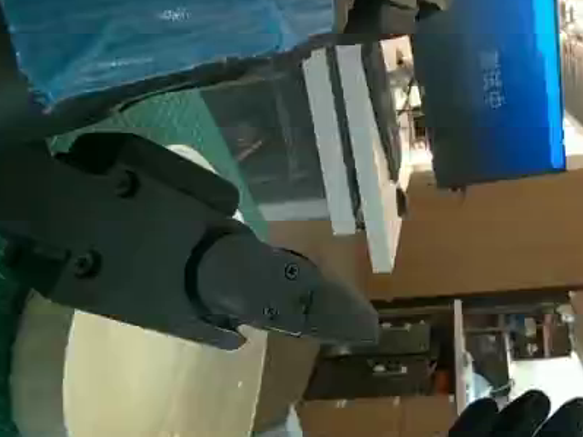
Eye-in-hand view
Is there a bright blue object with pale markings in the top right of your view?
Yes, there is.
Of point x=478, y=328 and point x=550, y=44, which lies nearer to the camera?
point x=550, y=44
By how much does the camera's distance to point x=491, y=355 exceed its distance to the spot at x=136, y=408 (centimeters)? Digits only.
276.1
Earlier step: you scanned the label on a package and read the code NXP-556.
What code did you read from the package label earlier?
NXP-556
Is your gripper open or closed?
It looks open.
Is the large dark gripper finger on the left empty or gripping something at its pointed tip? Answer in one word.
Empty
